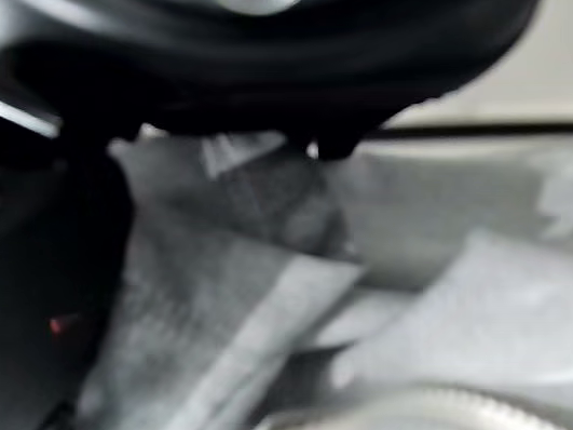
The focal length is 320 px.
From where this photo was taken, how far away is pixel (419, 269)? Tell me briefly.
=> It's 8.3 centimetres away.
Tell me the distance from the viewpoint to pixel (189, 301). Tell me briefly.
=> 6.8 centimetres or so.
What's the distance to pixel (326, 297) from the camera position? Tell me briefly.
=> I'd say 7.2 centimetres.
Estimate the camera's range to pixel (183, 176). Tell me briefly.
=> The depth is 7.3 centimetres.
Say the depth of pixel (476, 35). Tell me briefly.
=> The depth is 6.2 centimetres.
